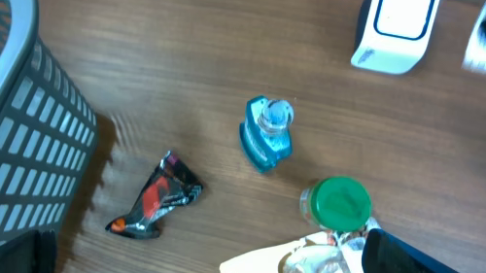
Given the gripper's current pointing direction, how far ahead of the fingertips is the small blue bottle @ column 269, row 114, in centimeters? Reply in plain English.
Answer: Ignoring sideways offset, the small blue bottle @ column 269, row 114 is ahead of the fingertips along the tool axis by 21.6 centimeters.
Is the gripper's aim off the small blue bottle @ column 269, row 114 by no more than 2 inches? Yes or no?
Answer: no
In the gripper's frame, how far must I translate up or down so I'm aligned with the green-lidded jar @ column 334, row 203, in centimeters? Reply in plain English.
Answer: The up/down move of the end effector in its own frame that lines it up with the green-lidded jar @ column 334, row 203 is 16.5 centimeters down.
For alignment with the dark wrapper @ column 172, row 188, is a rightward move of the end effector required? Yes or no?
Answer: no
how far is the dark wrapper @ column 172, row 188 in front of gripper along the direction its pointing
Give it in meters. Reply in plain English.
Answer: The forward distance from the fingertips along the tool axis to the dark wrapper @ column 172, row 188 is 0.300 meters.
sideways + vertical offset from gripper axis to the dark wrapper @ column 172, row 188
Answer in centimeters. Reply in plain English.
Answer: The alignment correction needed for the dark wrapper @ column 172, row 188 in the tool frame is 4.9 centimeters left and 19.4 centimeters down.
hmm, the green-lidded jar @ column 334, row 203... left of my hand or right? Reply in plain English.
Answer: Measured against the claw, the green-lidded jar @ column 334, row 203 lies right.
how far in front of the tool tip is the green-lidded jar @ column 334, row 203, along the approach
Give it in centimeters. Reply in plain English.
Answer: Measured along the approach axis, the fingertips are short of the green-lidded jar @ column 334, row 203 by 23.0 centimeters.
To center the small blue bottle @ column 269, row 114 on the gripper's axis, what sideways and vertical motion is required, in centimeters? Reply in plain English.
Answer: In the gripper frame, pointing the fingers straight at the small blue bottle @ column 269, row 114 calls for a shift of 6.2 centimeters right and 4.5 centimeters down.
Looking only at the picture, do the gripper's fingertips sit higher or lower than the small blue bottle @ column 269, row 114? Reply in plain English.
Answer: In the picture, the gripper's fingertips appear lower than the small blue bottle @ column 269, row 114.
